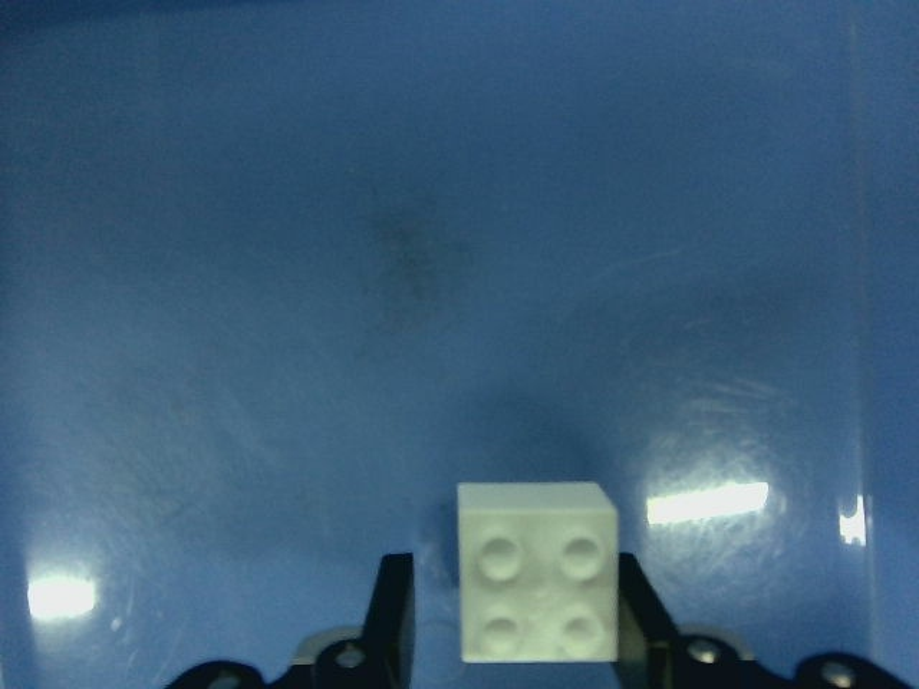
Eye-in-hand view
Prompt: Give me the in-plane correction for aiming the gripper at the block. No need to be exact.
Response: 0 cm to the right; 2 cm up.

Prompt: Can you tell how far the block is from the camera? No need to be exact.
Response: 13 cm.

